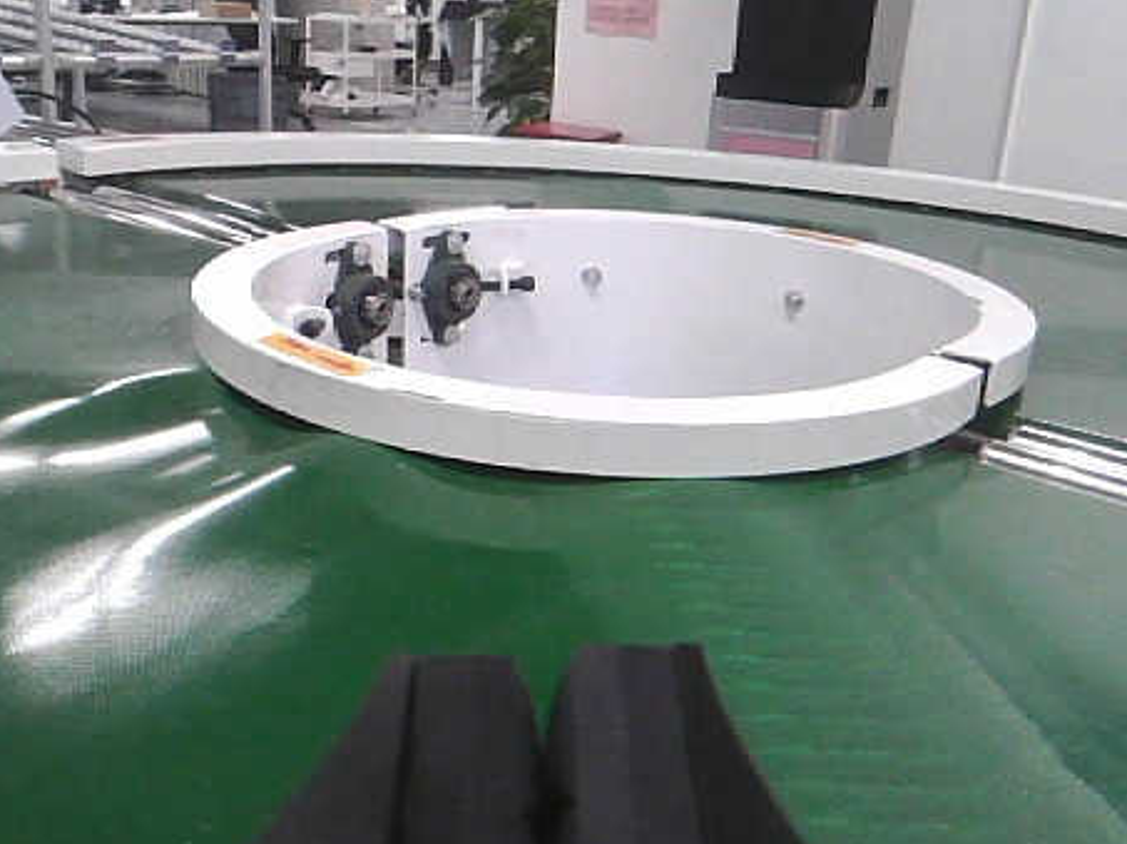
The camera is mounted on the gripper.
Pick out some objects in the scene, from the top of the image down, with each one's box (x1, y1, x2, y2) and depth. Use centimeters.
white ring-shaped structure: [192, 209, 1035, 478], 119.2 cm
black metal valve: [418, 232, 485, 346], 108.8 cm
black metal valve: [326, 244, 398, 354], 100.4 cm
orange object: [261, 331, 373, 376], 68.1 cm

